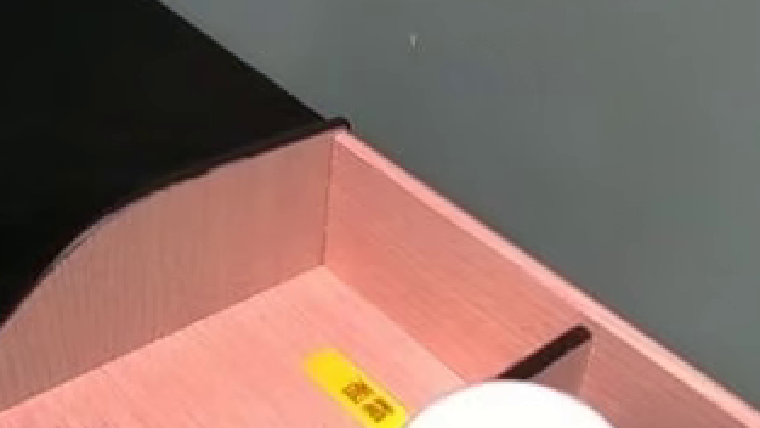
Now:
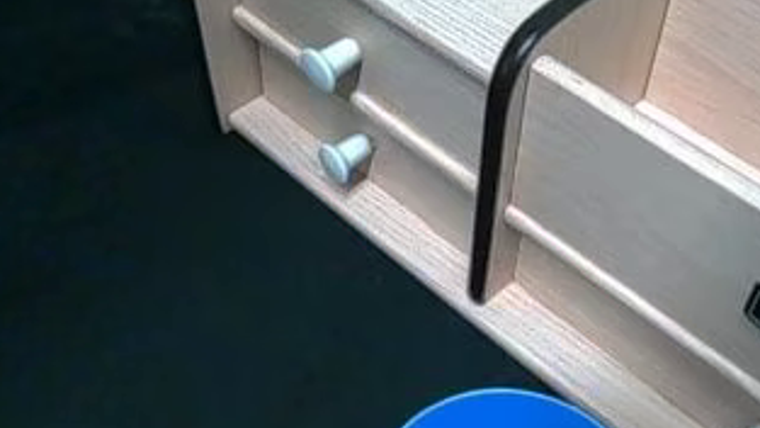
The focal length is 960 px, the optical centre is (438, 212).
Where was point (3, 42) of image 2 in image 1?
out of view
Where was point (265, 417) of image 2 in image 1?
out of view
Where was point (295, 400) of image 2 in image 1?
out of view
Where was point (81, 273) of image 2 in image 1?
out of view
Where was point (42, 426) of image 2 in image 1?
out of view
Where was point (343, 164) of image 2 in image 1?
out of view
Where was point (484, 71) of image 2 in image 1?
out of view
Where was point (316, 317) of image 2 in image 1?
out of view
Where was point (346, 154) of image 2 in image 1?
out of view
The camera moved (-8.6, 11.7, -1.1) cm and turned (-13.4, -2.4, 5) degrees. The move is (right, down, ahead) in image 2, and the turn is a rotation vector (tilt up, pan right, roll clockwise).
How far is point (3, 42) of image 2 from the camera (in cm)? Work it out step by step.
Match in image 1: out of view, so can't triangulate
Estimated depth ≈ 34.0 cm
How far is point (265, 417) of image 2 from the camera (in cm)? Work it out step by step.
Match in image 1: out of view, so can't triangulate
Estimated depth ≈ 24.6 cm
